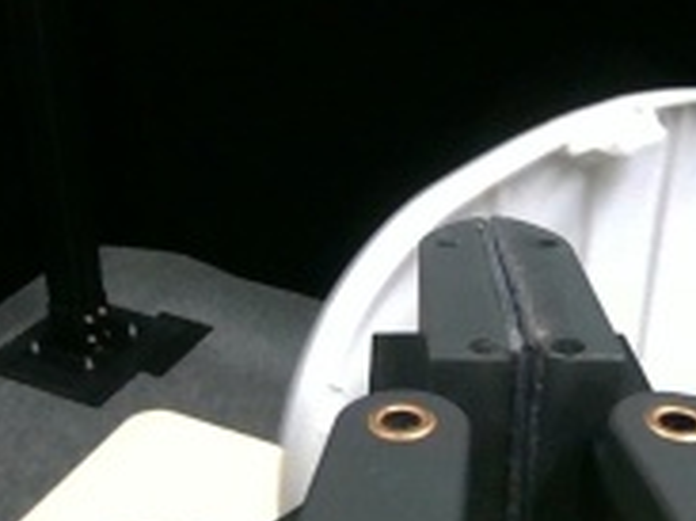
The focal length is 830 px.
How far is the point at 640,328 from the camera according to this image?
0.20 meters

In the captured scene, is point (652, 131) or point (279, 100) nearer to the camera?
point (652, 131)

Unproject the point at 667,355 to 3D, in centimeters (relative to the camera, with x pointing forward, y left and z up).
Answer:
(21.5, -8.6, -2.5)

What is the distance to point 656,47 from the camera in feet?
3.60

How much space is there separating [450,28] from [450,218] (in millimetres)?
1164

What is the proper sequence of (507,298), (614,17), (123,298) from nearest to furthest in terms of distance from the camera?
(507,298), (614,17), (123,298)

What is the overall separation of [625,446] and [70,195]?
154.8cm

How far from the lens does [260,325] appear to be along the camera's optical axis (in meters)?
1.82

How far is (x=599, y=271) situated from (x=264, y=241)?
144.9 cm

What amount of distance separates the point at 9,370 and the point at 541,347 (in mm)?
1773

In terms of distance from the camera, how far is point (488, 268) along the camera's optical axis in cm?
10.4

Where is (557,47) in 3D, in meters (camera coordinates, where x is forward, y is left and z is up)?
(1.163, -0.305, 0.308)

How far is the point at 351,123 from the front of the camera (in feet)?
4.56

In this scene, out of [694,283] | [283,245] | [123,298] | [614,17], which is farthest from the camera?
[123,298]

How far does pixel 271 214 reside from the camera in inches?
61.77

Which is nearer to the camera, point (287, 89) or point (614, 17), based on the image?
point (614, 17)

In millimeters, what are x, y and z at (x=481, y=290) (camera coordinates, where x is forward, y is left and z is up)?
(94, -16, -3)

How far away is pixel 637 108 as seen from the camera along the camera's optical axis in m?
0.16

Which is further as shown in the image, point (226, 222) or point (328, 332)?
point (226, 222)

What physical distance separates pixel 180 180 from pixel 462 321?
5.211ft

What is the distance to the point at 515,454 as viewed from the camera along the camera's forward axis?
8.3 cm

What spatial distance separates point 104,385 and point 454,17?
975 mm

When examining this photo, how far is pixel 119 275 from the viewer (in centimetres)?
197.6
